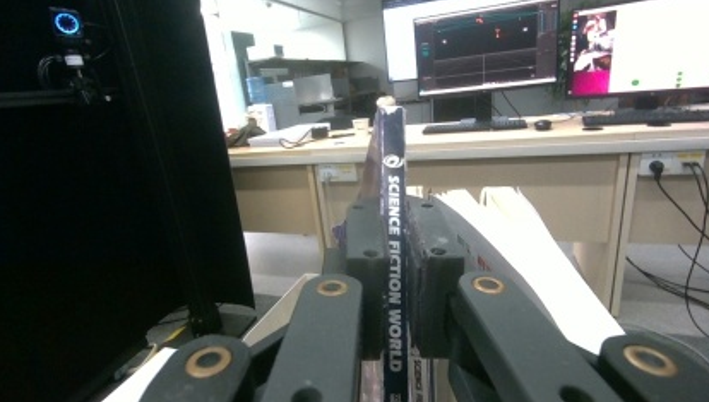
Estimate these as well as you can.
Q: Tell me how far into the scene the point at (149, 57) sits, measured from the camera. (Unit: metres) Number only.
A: 1.27
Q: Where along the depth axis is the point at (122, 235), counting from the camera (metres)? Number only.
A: 1.32
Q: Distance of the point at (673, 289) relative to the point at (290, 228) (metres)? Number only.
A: 1.69
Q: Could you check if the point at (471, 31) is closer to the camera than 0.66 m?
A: no
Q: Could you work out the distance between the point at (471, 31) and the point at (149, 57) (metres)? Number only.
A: 1.30
